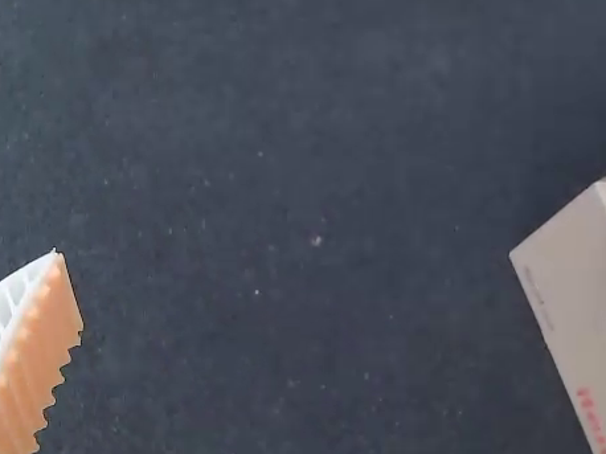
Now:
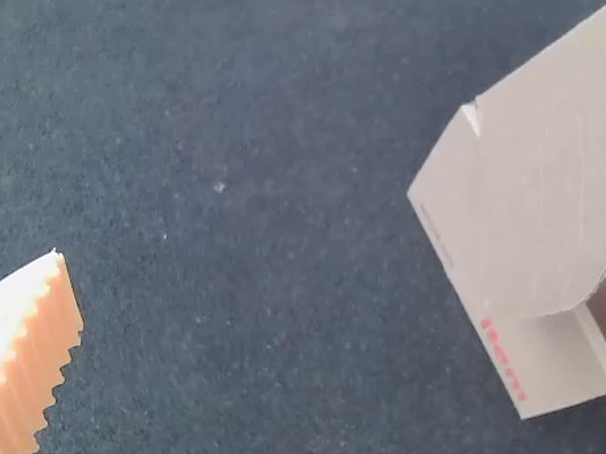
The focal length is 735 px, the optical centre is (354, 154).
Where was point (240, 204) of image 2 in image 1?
[338, 260]
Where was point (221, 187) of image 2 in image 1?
[318, 240]
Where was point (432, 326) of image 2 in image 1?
[527, 392]
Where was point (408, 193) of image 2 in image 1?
[510, 254]
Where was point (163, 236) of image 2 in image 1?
[255, 292]
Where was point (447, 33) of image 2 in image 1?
[549, 83]
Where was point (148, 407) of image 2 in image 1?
out of view
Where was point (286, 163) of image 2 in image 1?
[387, 217]
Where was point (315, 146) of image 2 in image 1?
[417, 200]
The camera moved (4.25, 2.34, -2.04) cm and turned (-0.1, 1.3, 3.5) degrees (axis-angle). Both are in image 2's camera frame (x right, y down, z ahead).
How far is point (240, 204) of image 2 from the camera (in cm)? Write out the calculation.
Match in image 1: (338, 260)
Lens distortion: small
Corrected for the turn = (338, 260) rotated by (0.1, -1.3, -3.5) degrees = (328, 260)
Disparity in x = 328 - 240 = 88 px
Pixels from centre = 328 - 354 = -26 px
Depth = (focal length * move right - pixels from centre * move ahead) / disparity = (735 * 4.25 - (-26) * (-2.04)) / 88 = (3123.75 - 53.04) / 88 = 3070.71 / 88 = 34.9 cm
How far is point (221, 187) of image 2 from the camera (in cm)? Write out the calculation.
Match in image 1: (318, 240)
Lens distortion: small
Corrected for the turn = (318, 240) rotated by (0.1, -1.3, -3.5) degrees = (307, 241)
Disparity in x = 307 - 221 = 86 px
Pixels from centre = 307 - 354 = -47 px
Depth = (focal length * move right - pixels from centre * move ahead) / disparity = (735 * 4.25 - (-47) * (-2.04)) / 86 = (3123.75 - 95.88) / 86 = 3027.87 / 86 = 35.2 cm
